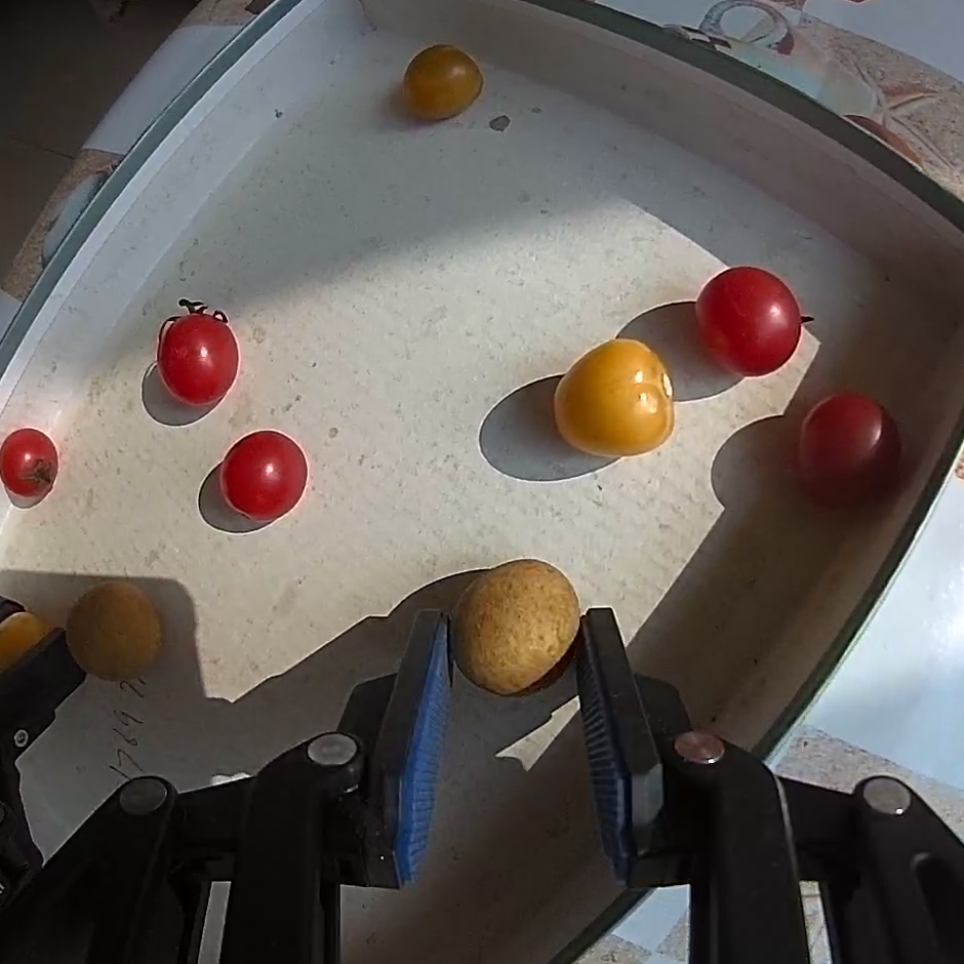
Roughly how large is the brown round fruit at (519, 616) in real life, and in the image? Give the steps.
Actual size ≈ 2.6 cm
Edges: (478, 685), (550, 565)
Size in pixels = √((550 - 478)² + (685 - 565)²) = 140 px
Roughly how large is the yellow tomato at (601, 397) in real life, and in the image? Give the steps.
Actual size ≈ 2.3 cm
Edges: (554, 397), (672, 397)
Size in pixels = 672 - 554 = 118 px
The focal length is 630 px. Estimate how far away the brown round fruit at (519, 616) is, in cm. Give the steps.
Distance from the camera = focal length × actual size / size in pixels = 630 × 2.6 / 140 = 11.7 cm
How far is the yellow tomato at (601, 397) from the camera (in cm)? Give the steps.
Distance from the camera = focal length × actual size / size in pixels = 630 × 2.3 / 118 = 12.3 cm
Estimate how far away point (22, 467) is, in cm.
14.9
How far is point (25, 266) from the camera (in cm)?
18.4
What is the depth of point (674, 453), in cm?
13.3
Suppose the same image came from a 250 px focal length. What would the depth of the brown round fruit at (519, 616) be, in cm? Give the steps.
Distance from the camera = focal length × actual size / size in pixels = 250 × 2.6 / 140 = 4.6 cm
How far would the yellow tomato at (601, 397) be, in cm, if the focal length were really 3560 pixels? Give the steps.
Distance from the camera = focal length × actual size / size in pixels = 3560 × 2.3 / 118 = 69.4 cm
